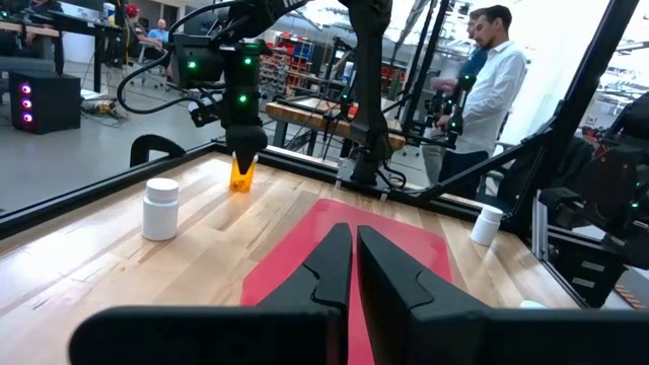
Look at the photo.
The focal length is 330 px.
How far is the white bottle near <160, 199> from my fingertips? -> The fingertips are 351 mm from the white bottle near <160, 199>.
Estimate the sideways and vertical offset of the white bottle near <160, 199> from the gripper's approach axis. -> In gripper coordinates, pointing the fingers straight at the white bottle near <160, 199> calls for a shift of 210 mm left and 93 mm down.
